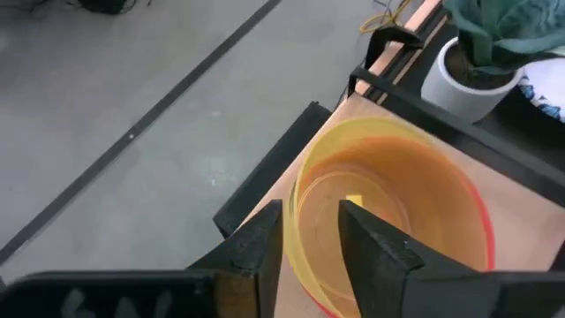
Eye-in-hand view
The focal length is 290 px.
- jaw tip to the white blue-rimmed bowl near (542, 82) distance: 0.45 meters.
